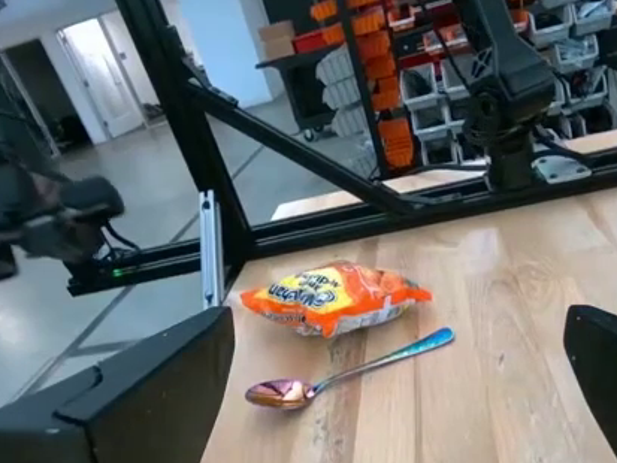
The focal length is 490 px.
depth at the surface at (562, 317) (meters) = 0.368
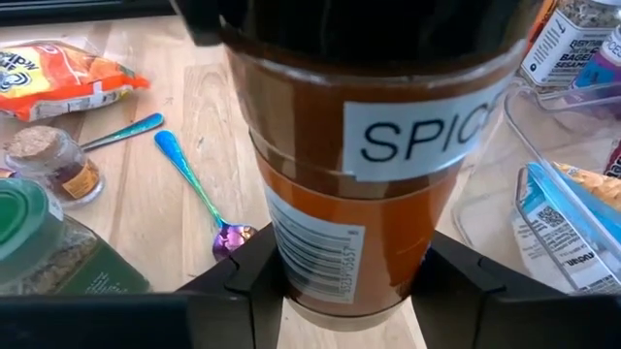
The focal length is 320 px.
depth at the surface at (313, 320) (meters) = 0.089
